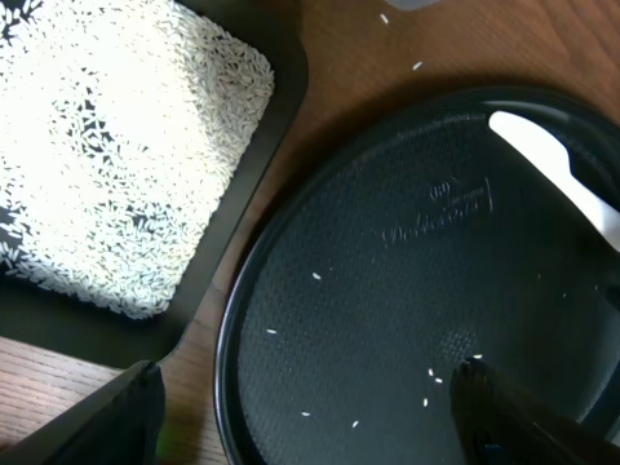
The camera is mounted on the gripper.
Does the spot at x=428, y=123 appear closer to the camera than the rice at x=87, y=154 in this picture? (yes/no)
No.

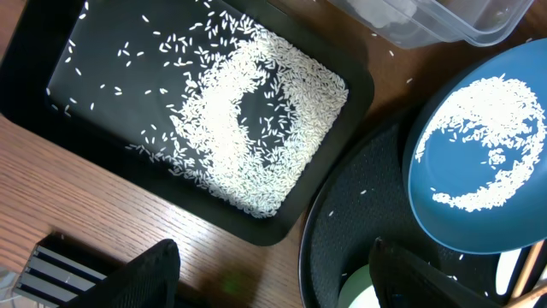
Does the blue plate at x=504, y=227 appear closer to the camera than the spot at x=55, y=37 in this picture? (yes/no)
No.

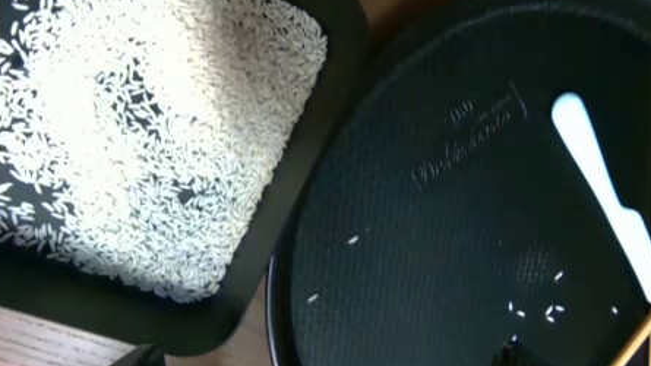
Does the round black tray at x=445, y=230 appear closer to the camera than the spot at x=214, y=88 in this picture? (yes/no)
No.

